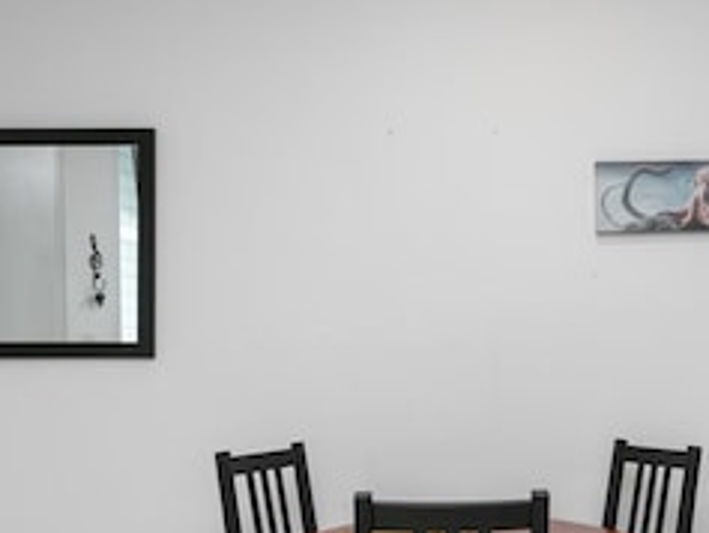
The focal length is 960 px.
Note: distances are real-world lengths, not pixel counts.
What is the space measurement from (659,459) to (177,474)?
1.66 metres

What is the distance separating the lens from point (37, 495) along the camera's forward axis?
3484 mm

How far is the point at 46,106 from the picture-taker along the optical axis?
3.60 m

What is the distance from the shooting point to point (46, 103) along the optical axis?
3.60 meters

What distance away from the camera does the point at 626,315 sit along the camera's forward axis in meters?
3.24

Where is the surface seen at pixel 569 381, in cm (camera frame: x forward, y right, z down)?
(325, 75, 40)

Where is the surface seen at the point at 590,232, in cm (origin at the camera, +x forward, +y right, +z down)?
(328, 83, -12)

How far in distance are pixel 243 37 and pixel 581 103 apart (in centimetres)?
120

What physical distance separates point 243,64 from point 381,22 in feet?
1.64

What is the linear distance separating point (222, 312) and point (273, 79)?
32.7 inches

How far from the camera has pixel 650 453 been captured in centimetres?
287

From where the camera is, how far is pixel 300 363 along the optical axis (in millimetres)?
3397

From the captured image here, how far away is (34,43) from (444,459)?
2019 millimetres

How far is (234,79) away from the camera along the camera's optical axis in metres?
3.52

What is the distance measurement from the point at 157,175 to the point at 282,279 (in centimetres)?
56

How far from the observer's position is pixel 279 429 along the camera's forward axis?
3.39 m

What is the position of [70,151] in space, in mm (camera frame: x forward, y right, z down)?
(3550, -948, -378)

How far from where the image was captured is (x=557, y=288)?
3.29 meters
